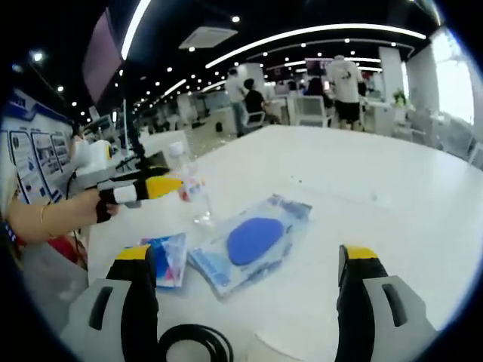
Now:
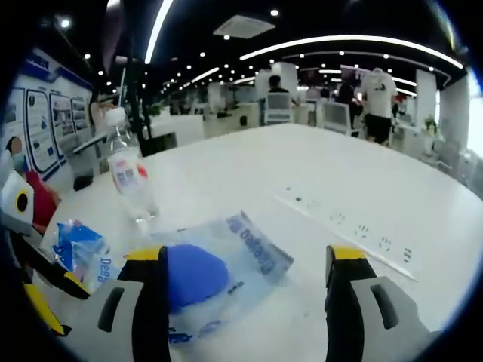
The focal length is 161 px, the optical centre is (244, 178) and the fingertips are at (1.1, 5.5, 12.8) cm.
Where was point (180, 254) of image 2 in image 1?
[250, 225]
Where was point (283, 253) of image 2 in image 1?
[306, 205]
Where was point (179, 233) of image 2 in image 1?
[241, 215]
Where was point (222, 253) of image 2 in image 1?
[273, 216]
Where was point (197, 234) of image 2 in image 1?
[253, 212]
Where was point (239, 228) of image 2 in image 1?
[277, 202]
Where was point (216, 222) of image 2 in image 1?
[260, 203]
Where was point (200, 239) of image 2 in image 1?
[257, 214]
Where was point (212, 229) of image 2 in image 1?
[260, 208]
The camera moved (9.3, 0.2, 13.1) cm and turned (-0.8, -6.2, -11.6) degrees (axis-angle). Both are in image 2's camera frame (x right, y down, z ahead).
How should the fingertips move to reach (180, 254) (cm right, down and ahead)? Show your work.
Same point in image 1: (250, 225)
Lens distortion: too large to triangulate
Depth ≈ 15.1 cm
Right of the camera ≈ -7.0 cm
Down from the camera ≈ 8.4 cm
From the fingertips = (right, down, depth) − fingertips = (-7.0, 8.4, 15.1) − (1.1, 5.5, 12.8) = (-8.1, 2.9, 2.3) cm
Between the fingers? no
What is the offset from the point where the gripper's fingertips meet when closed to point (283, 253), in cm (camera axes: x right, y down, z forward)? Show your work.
Same point in image 1: (306, 205)
Lens distortion: too large to triangulate
Depth ≈ 13.1 cm
Right of the camera ≈ 3.5 cm
Down from the camera ≈ 6.9 cm
From the fingertips = (right, down, depth) − fingertips = (3.5, 6.9, 13.1) − (1.1, 5.5, 12.8) = (2.4, 1.4, 0.3) cm
Between the fingers? maybe
